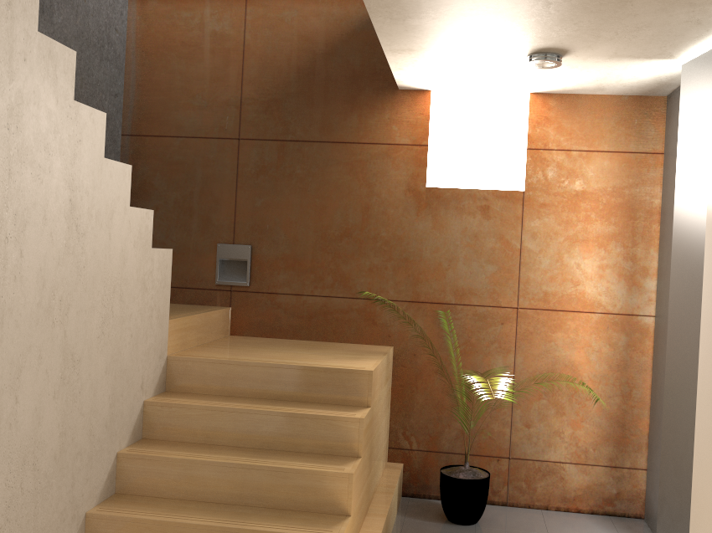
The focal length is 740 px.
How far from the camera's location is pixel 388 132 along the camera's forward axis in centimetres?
461

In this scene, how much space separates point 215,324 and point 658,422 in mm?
2631

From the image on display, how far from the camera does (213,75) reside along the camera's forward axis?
477 centimetres

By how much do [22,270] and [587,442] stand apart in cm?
333

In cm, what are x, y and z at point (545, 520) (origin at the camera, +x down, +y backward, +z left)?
(148, -432, -111)

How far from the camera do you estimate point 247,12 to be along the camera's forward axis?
4.73 m

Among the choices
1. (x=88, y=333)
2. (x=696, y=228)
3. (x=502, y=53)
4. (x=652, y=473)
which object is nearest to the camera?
(x=88, y=333)

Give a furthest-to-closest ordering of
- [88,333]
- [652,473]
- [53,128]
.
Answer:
[652,473] > [88,333] > [53,128]

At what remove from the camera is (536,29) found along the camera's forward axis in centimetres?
326

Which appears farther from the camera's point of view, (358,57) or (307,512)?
(358,57)

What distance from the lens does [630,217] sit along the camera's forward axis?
4.40 meters

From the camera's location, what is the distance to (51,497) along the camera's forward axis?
2790 mm

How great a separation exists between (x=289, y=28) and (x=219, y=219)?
129 cm

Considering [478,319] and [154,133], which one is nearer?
[478,319]

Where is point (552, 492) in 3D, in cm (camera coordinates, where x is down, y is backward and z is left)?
(137, -448, -119)

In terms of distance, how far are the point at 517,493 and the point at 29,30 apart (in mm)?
3614

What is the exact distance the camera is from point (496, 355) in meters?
4.52

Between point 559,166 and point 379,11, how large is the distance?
5.91ft

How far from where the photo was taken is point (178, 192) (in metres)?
4.82

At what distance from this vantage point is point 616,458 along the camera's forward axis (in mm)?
4423

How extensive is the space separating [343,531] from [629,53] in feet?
8.39

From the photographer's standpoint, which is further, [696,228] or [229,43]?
[229,43]

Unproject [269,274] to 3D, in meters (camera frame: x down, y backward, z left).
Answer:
(0.05, -4.73, 0.55)
